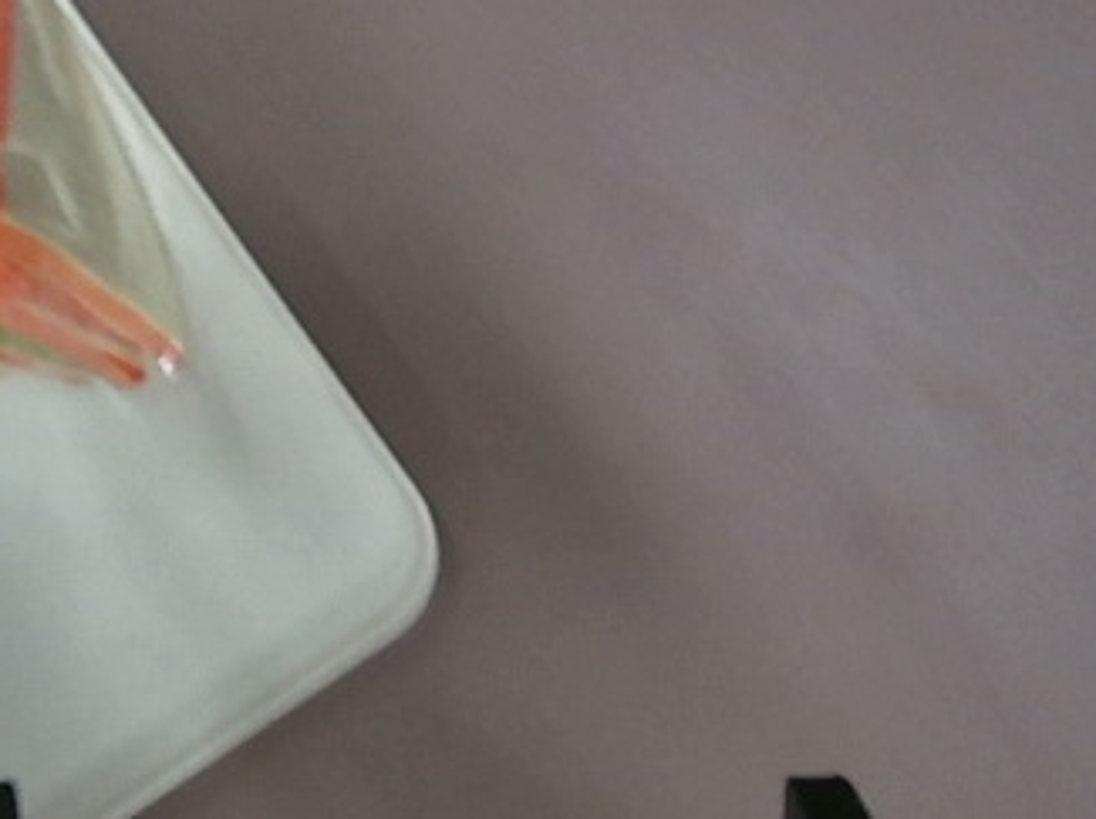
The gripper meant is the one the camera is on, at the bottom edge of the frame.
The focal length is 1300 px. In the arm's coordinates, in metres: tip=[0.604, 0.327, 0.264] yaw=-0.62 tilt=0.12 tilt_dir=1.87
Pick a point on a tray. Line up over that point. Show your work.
Tray: at (65, 588)
Spot straight below the gripper: (555, 462)
Gap right in the image: about -0.167 m
Gap up in the image: about -0.042 m
Image right, in the arm's axes = (cos(yaw), sin(yaw)) = (cos(-0.62), sin(-0.62)) = (0.814, -0.581)
Image up, in the arm's axes = (-sin(yaw), cos(yaw)) = (0.581, 0.814)
Move = gap right * image right + gap up * image up = -0.167 * (0.814, -0.581) + (-0.042) * (0.581, 0.814) = (-0.160, 0.063) m
Goal = tip + move = (0.604, 0.327) + (-0.160, 0.063) = (0.444, 0.390) m
Length of the move = sqrt((-0.160)^2 + 0.063^2) = 0.172 m
Lined up before moving (within 0.02 m)? 0.172 >= 0.02, so no
